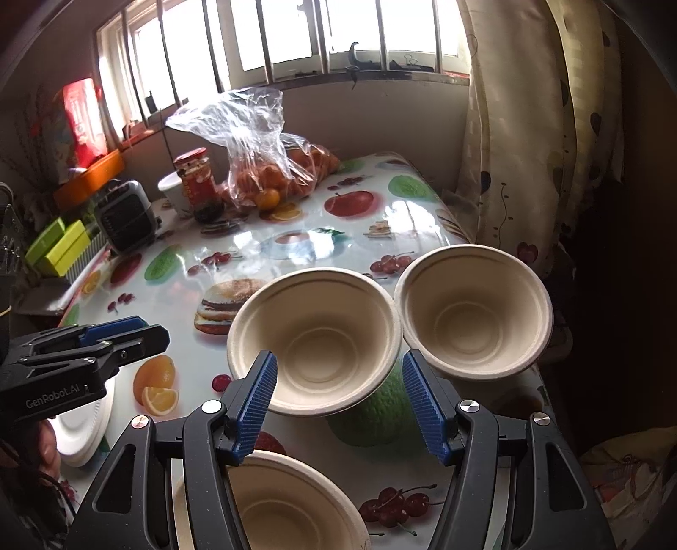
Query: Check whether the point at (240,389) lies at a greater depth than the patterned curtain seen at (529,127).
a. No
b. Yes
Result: a
